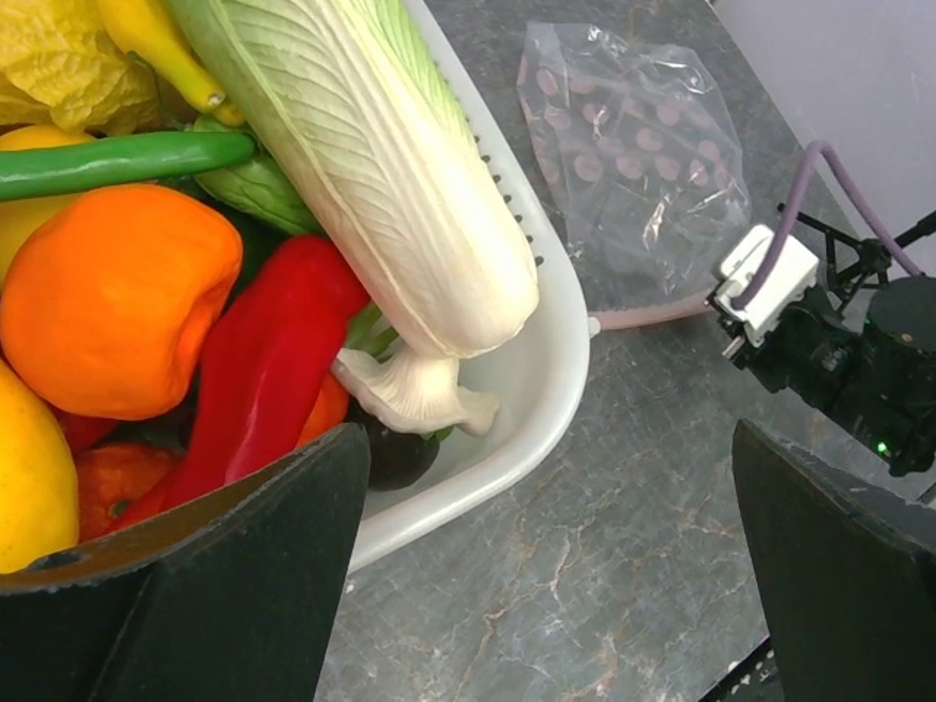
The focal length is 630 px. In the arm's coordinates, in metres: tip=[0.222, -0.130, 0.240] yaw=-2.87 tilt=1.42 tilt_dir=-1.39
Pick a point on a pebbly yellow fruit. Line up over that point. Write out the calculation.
Pebbly yellow fruit: at (0, 471)
Going straight down, the gripper lands at: (421, 523)
Error right in the picture ≈ -0.123 m
Error up in the picture ≈ 0.005 m
Picture right, in the arm's axes = (cos(yaw), sin(yaw)) = (cos(-2.87), sin(-2.87)) = (-0.963, -0.268)
Picture up, in the arm's axes = (-sin(yaw), cos(yaw)) = (0.268, -0.963)
Move = error right · picture right + error up · picture up = -0.123 · (-0.963, -0.268) + 0.005 · (0.268, -0.963) = (0.120, 0.028) m
Goal = tip + move = (0.222, -0.130) + (0.120, 0.028) = (0.342, -0.102) m
Length of the move = √(0.120² + 0.028²) = 0.123 m
Lined up before the move (within 0.02 m)? 0.123 ≥ 0.02, so no
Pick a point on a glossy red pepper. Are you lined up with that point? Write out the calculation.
Glossy red pepper: at (272, 347)
Going straight down, the gripper lands at: (421, 523)
Error right in the picture ≈ -0.060 m
Error up in the picture ≈ 0.065 m
Picture right, in the arm's axes = (cos(yaw), sin(yaw)) = (cos(-2.87), sin(-2.87)) = (-0.963, -0.268)
Picture up, in the arm's axes = (-sin(yaw), cos(yaw)) = (0.268, -0.963)
Move = error right · picture right + error up · picture up = -0.060 · (-0.963, -0.268) + 0.065 · (0.268, -0.963) = (0.075, -0.047) m
Goal = tip + move = (0.222, -0.130) + (0.075, -0.047) = (0.297, -0.177) m
Length of the move = √(0.075² + (-0.047)²) = 0.089 m
Lined up (within 0.02 m)? 0.089 ≥ 0.02, so no
